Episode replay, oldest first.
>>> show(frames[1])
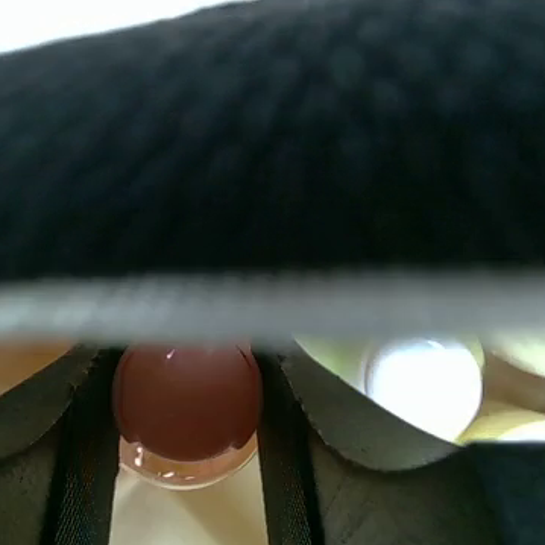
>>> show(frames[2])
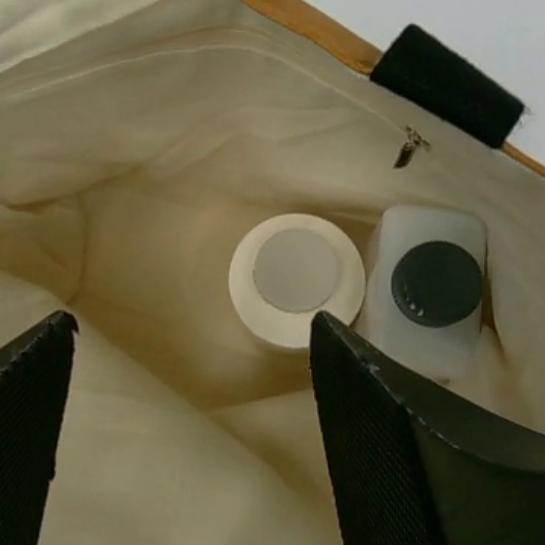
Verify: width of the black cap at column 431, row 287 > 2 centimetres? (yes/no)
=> Yes.
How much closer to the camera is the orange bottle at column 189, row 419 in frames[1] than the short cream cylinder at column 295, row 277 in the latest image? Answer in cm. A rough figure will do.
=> 16 centimetres.
